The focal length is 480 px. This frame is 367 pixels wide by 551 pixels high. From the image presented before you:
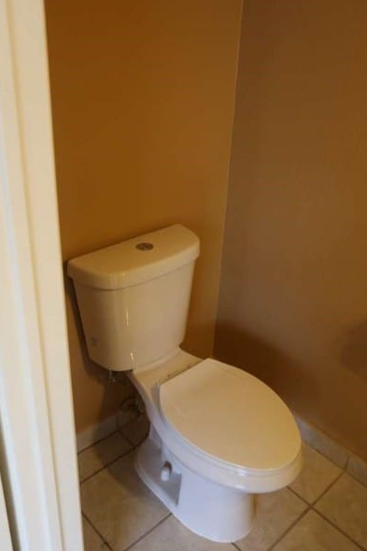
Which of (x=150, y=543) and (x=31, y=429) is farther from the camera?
(x=150, y=543)

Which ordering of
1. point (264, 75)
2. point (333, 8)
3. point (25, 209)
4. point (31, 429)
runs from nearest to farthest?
1. point (25, 209)
2. point (31, 429)
3. point (333, 8)
4. point (264, 75)

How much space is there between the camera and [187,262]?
1.50 m

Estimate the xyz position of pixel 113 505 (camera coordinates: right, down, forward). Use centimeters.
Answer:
(-23, 75, 163)

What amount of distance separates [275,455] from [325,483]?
1.87 feet

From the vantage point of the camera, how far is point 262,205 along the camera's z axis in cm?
168

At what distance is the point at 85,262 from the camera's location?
54.3 inches

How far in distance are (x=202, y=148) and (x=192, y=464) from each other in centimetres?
100

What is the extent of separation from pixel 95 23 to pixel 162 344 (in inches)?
38.3

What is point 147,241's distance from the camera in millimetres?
1502

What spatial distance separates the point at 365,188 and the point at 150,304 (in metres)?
0.73

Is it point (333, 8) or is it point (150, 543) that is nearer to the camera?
point (333, 8)

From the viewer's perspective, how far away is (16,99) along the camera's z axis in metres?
0.56

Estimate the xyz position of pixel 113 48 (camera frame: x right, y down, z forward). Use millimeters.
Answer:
(-191, -620, 1266)

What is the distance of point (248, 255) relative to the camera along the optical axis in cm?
180

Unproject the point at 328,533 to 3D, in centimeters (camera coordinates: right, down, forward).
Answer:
(46, 82, 157)

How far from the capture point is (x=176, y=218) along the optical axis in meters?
1.67

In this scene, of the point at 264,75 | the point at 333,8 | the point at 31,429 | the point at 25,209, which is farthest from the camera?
the point at 264,75

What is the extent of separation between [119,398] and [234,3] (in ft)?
4.75

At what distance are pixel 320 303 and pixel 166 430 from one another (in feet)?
2.16

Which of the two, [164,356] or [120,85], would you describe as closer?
[120,85]

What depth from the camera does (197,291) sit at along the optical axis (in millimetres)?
1888

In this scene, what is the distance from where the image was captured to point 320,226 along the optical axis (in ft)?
5.00
